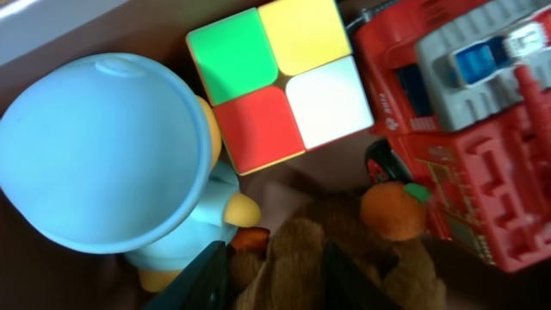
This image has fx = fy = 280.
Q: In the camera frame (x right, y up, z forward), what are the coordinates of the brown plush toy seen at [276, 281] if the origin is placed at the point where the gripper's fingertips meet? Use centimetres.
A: (0.1, -0.3, -1.3)
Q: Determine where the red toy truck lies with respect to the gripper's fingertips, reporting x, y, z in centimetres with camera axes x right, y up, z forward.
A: (4.8, 6.0, -2.2)
